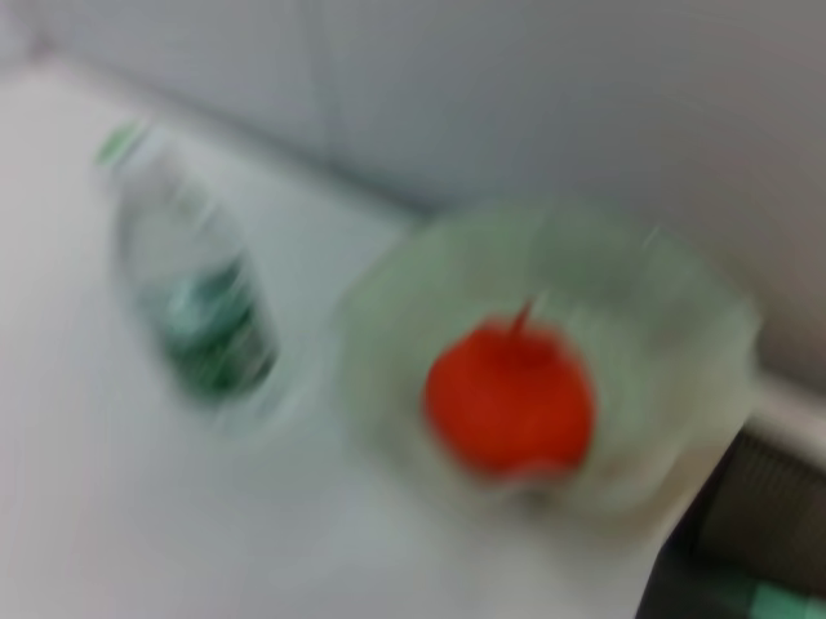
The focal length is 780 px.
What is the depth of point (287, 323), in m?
0.496
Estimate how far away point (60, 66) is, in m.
0.770
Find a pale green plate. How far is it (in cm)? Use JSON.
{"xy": [671, 324], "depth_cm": 43.5}
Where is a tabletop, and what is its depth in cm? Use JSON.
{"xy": [118, 517], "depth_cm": 40.1}
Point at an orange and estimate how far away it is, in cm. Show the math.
Location: (513, 399)
Endpoints: (458, 343), (569, 468)
Size in the image = sqrt((569 - 458)^2 + (468 - 343)^2) = 167 px
Physical size: about 8.1 cm
Depth = focal length * physical size / size in the image = 780 * 8.1 / 167 = 37.8 cm
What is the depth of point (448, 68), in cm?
47.2
